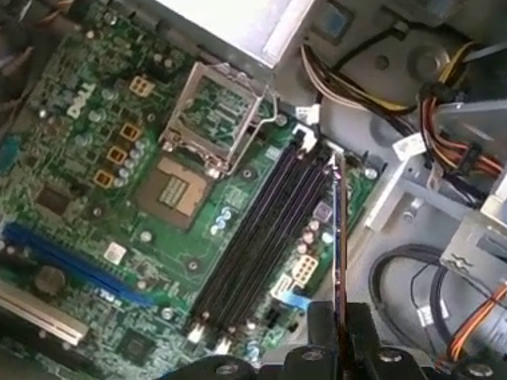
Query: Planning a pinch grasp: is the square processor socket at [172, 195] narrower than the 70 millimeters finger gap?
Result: yes
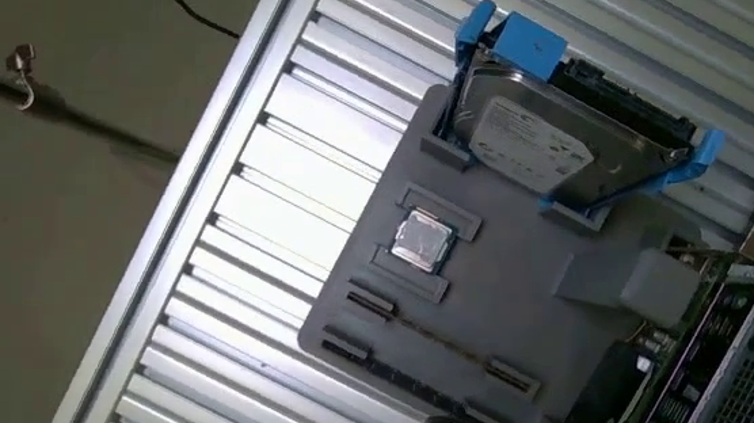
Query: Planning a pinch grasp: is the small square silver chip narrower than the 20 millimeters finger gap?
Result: no
